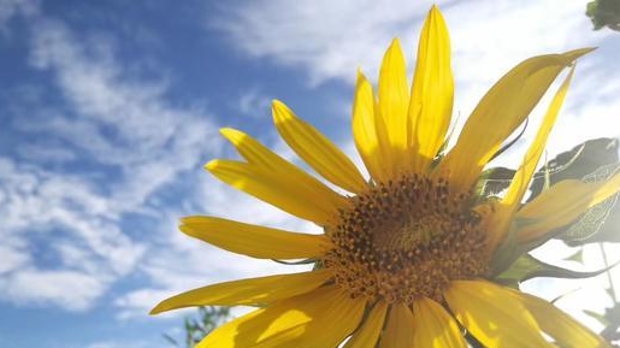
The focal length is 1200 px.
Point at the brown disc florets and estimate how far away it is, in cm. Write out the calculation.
Position in the image: (406, 242)
Endpoints: (326, 253), (484, 234)
Span in the image = √((484 − 326)² + (253 − 234)²) = 159 px
Physical span ≈ 4.3 cm
Depth = focal length × physical span / span in the image = 1200 × 4.3 / 159 = 32.5 cm
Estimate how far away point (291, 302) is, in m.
0.323
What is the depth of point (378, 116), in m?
0.320
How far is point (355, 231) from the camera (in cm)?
33.2
